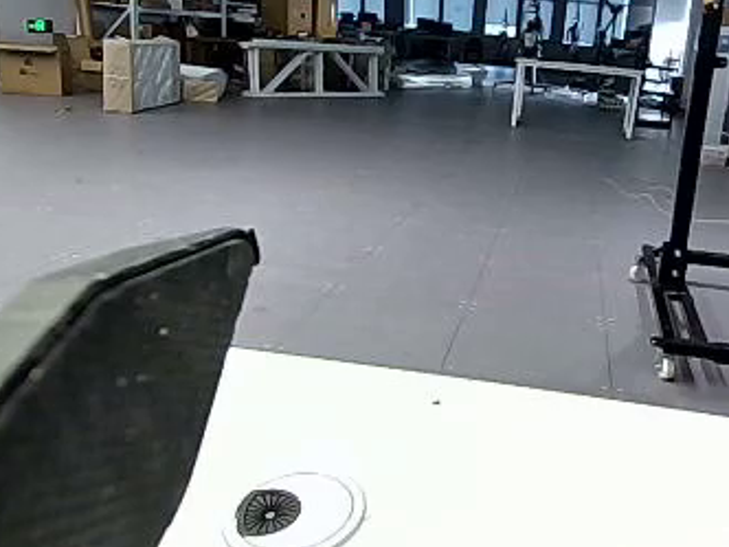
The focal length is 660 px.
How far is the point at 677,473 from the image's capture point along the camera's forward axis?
0.331 meters

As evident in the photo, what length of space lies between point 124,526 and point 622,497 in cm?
29.3

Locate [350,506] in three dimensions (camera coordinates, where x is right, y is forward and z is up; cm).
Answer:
(-0.4, 31.8, -10.4)

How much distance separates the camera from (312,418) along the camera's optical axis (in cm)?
38.4

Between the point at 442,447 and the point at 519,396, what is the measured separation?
0.220 feet

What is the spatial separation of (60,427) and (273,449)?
302mm

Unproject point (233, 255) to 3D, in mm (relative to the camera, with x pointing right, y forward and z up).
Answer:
(-17, 96, 3)

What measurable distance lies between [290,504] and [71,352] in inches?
10.65

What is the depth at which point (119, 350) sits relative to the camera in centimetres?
7.5

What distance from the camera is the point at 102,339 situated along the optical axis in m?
0.072

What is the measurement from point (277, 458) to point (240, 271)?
0.271 metres

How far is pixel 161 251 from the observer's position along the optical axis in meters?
0.084

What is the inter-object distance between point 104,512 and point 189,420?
16 mm

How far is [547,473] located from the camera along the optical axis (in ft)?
1.094

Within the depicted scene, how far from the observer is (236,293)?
0.098m

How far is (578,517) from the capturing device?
1.000 ft

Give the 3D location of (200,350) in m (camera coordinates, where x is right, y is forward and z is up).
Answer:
(-0.020, 0.090, -0.009)

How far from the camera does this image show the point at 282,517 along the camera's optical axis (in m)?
0.315
